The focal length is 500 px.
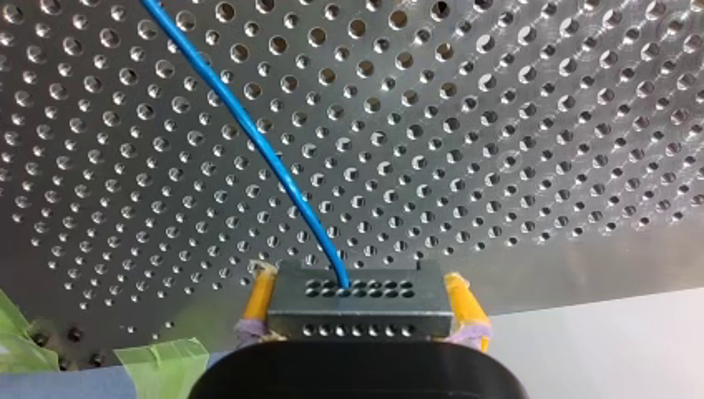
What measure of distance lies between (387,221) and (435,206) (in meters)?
0.03

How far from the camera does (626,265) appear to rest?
331mm

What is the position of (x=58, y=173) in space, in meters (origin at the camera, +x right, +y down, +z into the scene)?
(-0.172, -0.023, 0.293)

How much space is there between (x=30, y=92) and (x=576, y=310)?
38.1 cm

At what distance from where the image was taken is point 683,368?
1.411 ft

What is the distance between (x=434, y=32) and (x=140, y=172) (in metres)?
0.18

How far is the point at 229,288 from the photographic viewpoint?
34.8 centimetres

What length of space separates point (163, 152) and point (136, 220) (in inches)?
2.20

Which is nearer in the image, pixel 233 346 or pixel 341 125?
pixel 341 125

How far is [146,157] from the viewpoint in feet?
0.94

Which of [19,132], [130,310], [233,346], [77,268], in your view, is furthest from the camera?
[233,346]

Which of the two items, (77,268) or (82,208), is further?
(77,268)

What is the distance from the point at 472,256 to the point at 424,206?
0.05 metres

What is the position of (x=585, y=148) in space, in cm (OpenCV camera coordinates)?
(13.0, -3.6, 28.3)

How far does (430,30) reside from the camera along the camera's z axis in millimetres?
243

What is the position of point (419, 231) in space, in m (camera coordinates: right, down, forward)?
(0.041, 0.012, 0.317)

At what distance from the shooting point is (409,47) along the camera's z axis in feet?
0.81

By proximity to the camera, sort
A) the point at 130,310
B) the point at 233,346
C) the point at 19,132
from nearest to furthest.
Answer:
1. the point at 19,132
2. the point at 130,310
3. the point at 233,346

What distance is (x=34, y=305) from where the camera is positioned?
36.0 cm

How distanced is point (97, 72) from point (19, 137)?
0.07 m

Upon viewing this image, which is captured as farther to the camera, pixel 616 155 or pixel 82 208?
pixel 82 208

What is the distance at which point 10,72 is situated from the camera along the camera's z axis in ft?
0.84

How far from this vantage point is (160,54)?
0.25 metres
